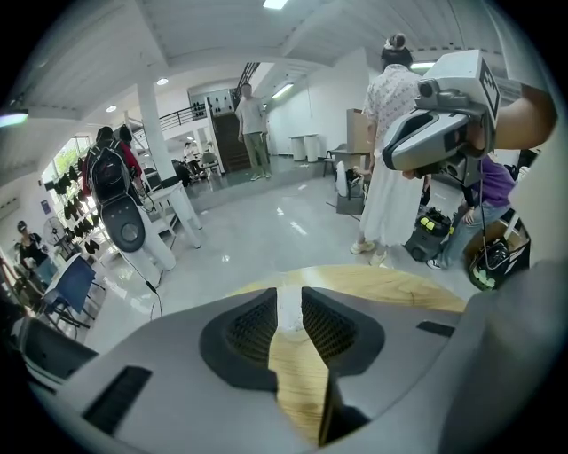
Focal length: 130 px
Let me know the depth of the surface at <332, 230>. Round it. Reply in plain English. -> I'd estimate 5 ft.
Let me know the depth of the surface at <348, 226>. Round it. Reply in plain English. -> I'd estimate 5 ft.
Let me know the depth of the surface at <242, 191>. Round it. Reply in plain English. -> I'd estimate 8 ft.
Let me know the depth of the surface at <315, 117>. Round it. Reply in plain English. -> I'd estimate 10 ft.
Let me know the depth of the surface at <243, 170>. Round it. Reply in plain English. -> I'd estimate 12 ft.
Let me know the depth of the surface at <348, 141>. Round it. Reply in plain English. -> I'd estimate 5 ft.
